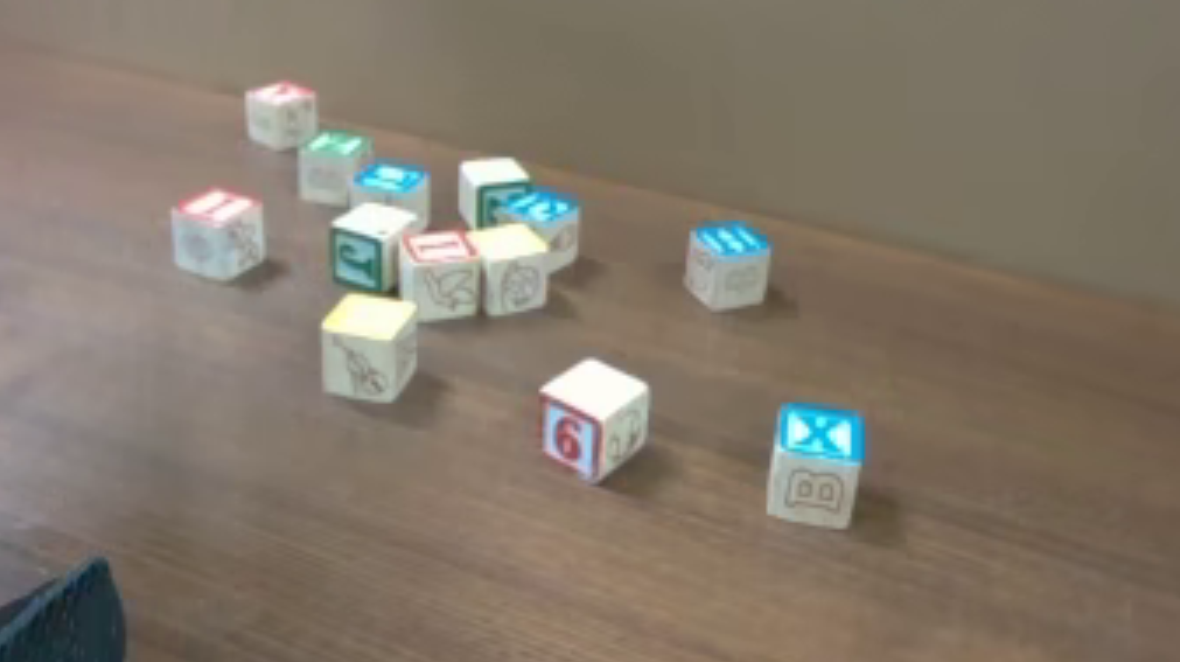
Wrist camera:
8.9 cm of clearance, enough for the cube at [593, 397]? yes
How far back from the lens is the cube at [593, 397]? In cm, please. 41.3
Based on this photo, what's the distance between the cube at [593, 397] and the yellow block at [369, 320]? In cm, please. 10.0
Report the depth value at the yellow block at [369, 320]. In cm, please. 44.7
